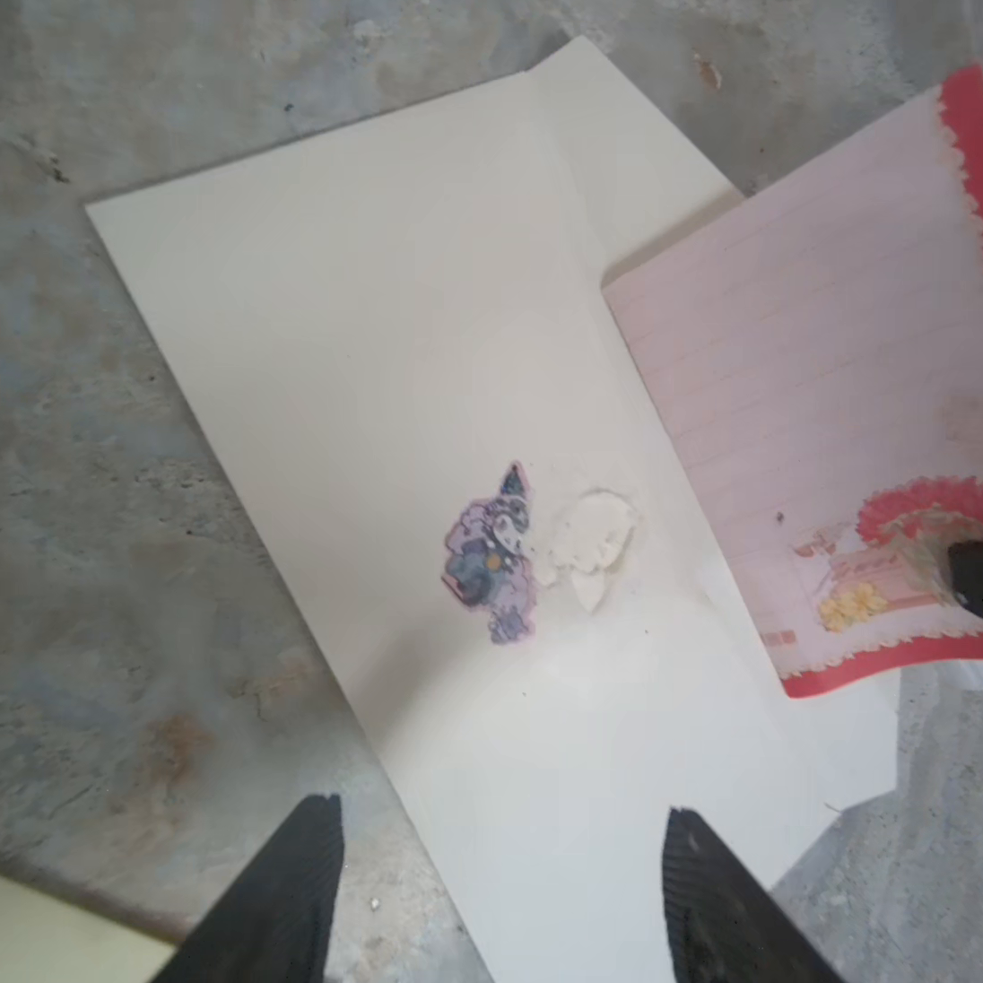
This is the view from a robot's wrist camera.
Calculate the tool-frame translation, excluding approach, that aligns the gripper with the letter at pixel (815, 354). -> Right 3.1 in / up 1.9 in.
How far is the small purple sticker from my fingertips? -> 2.6 in.
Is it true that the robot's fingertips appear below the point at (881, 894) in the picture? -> No.
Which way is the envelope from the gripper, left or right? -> Left.
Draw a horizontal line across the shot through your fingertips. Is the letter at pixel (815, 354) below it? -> No.
